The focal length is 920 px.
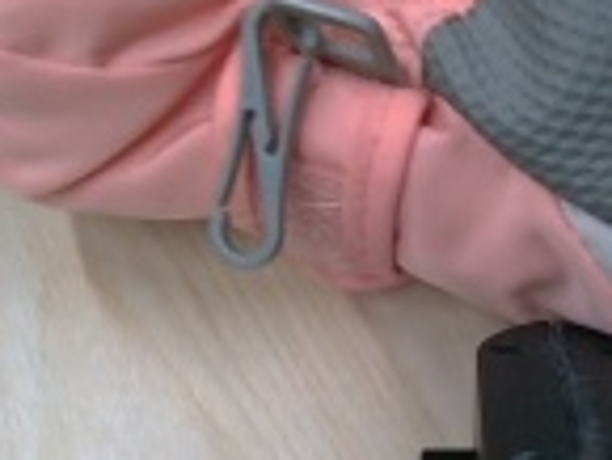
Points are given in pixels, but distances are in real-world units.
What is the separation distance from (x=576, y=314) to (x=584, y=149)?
1.7 cm

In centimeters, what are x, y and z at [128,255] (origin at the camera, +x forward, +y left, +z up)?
(13.7, 2.4, -0.4)

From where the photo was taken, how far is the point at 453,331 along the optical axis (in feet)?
0.383

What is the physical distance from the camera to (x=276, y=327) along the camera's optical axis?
126 mm

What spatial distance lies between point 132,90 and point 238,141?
13 millimetres

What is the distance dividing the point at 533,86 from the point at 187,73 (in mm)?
47

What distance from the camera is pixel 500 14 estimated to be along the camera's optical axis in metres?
0.088

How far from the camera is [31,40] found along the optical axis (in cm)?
10.8

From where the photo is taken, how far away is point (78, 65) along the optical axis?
0.112 meters

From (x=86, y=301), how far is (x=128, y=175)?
3.3cm

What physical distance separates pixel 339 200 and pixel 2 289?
55mm

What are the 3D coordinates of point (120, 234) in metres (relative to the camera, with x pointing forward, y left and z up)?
(0.139, 0.026, -0.001)

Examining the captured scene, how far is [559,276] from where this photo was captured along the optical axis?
0.290ft

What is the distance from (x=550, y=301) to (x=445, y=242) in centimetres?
1.2

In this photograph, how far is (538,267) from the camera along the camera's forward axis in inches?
3.52

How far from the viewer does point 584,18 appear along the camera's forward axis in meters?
0.082

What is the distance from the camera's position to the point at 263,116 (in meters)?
0.112

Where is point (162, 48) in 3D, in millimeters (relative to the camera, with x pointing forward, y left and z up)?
(114, 16, 21)
